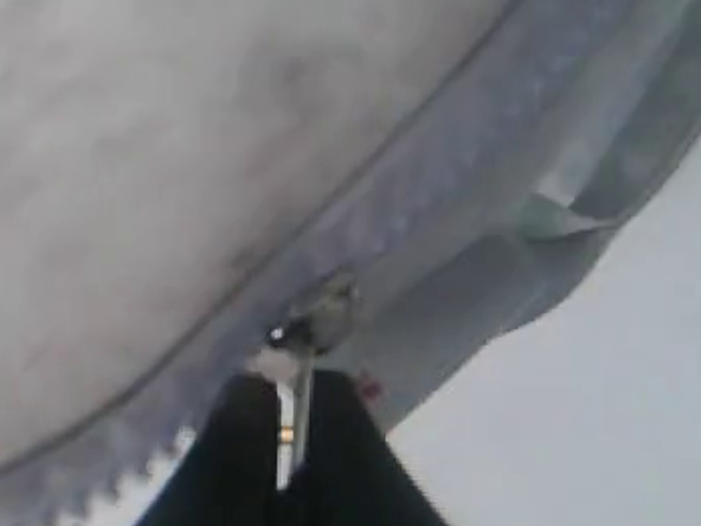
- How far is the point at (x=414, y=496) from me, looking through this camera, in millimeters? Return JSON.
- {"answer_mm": 91}
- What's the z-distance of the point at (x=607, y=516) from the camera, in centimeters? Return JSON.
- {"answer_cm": 29.6}
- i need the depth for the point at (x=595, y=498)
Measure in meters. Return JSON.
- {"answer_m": 0.294}
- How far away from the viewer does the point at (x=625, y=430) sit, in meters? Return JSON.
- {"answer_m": 0.290}
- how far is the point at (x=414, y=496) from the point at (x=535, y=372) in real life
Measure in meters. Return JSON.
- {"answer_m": 0.195}
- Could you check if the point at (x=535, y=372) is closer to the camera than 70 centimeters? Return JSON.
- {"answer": true}
